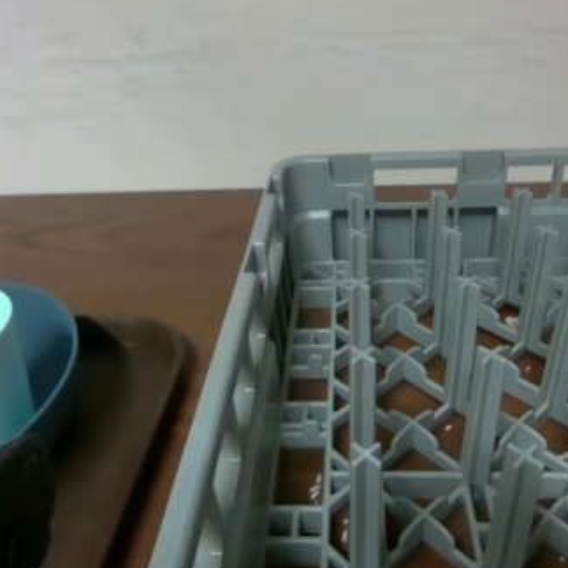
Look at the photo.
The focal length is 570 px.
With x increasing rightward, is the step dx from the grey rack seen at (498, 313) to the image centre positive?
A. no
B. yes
A. no
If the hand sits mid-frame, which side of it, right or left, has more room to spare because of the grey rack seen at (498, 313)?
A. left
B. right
A. left
